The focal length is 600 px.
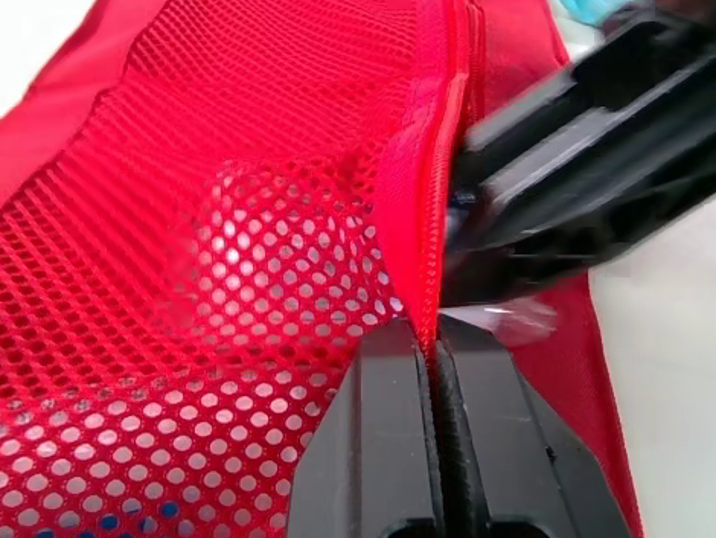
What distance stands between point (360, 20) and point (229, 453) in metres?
0.161

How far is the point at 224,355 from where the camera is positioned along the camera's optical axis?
114 millimetres

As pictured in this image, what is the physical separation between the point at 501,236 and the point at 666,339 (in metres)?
0.073

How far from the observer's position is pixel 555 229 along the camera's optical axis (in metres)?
0.112

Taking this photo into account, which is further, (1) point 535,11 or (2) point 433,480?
(1) point 535,11

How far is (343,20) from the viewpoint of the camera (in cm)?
21.1

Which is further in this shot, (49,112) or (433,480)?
(49,112)

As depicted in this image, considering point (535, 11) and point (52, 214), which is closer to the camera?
point (52, 214)

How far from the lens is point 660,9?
0.405ft

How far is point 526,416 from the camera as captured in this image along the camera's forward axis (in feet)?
0.218

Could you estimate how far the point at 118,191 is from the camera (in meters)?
0.149

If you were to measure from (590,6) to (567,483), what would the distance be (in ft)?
0.740

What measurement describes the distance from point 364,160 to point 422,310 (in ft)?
0.241

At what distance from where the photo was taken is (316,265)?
5.05 inches

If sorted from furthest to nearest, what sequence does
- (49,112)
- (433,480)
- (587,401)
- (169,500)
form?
(49,112) → (587,401) → (169,500) → (433,480)

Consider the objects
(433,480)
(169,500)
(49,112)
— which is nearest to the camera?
(433,480)

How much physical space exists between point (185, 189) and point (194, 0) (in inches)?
4.32

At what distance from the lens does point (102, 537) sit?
0.306 ft

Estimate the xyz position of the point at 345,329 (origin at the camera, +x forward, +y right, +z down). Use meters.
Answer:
(0.118, -0.003, 0.012)

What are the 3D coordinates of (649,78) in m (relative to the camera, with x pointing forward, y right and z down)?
(0.127, 0.062, -0.041)

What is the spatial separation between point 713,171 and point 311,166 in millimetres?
90

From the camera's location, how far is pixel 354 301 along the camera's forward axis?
123mm

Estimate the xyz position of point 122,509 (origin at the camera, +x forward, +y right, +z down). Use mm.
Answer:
(95, -38, 39)
